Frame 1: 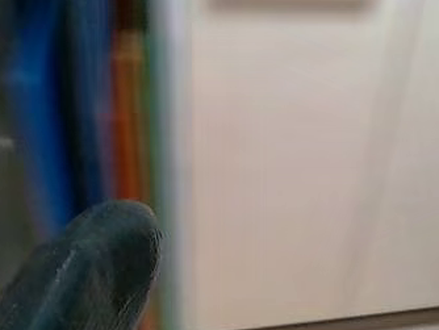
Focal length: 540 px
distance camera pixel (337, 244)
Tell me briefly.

Looks like 32.8 inches.

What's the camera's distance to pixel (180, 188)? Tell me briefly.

29.3 inches, roughly.

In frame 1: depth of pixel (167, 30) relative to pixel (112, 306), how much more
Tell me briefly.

21.4 inches, approximately.

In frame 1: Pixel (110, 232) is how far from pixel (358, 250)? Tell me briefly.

Close to 31.8 inches.

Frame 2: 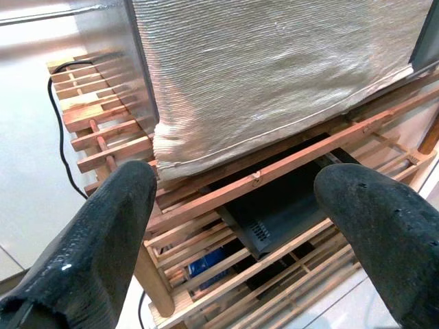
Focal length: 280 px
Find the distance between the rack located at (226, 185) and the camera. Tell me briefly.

Looks like 10.9 inches.

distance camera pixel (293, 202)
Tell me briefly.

17.0 inches from the camera.

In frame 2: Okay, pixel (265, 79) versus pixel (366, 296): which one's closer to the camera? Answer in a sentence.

Pixel (265, 79) is closest.

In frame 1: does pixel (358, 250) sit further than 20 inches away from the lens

yes

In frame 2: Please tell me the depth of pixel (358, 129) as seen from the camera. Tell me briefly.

Looks like 12.5 inches.

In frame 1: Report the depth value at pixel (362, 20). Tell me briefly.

Depth: 25.6 inches.

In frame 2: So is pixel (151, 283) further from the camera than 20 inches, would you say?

no

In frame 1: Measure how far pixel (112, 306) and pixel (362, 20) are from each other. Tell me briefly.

24.9 inches

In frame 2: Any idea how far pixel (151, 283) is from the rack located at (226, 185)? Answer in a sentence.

That's roughly 5.2 inches.

